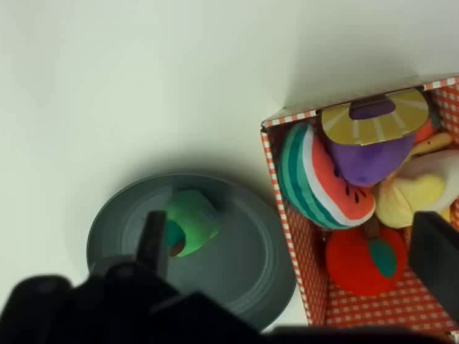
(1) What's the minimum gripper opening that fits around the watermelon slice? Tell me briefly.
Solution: Roughly 0.049 metres.
